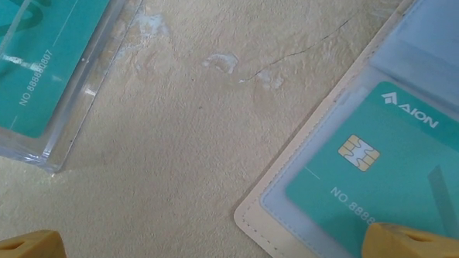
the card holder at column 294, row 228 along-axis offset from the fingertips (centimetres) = 1.2
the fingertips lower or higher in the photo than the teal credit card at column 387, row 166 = lower
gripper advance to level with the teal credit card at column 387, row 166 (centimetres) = 1.6
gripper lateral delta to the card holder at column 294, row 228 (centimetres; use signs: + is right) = 3.0
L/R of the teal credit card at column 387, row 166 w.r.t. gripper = right
